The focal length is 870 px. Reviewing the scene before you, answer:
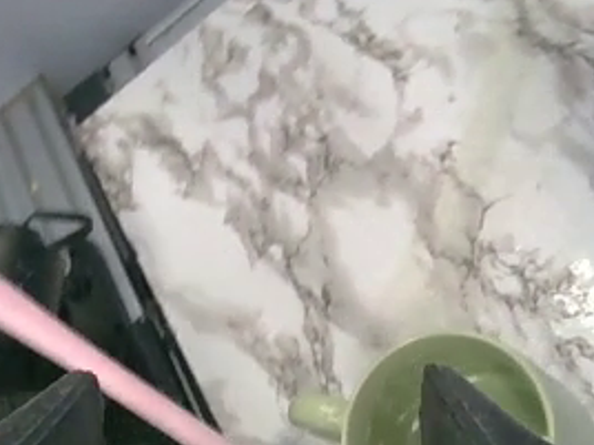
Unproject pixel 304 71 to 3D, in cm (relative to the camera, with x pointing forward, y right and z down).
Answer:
(63.1, 0.5, -10.7)

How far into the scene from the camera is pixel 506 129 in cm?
53.2

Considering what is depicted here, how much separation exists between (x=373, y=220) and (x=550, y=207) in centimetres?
11.0

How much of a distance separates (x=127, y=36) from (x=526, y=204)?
16.66 inches

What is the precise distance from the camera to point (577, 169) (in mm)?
499

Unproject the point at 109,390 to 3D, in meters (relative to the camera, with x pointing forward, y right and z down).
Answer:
(0.180, -0.039, 0.035)

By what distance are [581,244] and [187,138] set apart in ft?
1.010

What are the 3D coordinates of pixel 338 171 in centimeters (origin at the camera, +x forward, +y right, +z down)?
(57.8, 2.7, -3.3)

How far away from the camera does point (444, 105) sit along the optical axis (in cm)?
56.1

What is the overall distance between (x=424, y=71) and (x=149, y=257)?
0.759 feet

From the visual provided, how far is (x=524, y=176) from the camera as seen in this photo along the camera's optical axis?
1.682 ft

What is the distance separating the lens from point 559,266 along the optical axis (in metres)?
0.478

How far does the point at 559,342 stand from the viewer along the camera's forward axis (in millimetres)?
460

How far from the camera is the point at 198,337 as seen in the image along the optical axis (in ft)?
1.881

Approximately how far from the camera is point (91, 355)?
182mm

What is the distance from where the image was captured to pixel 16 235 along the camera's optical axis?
49.7 cm

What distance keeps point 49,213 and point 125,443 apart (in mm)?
196
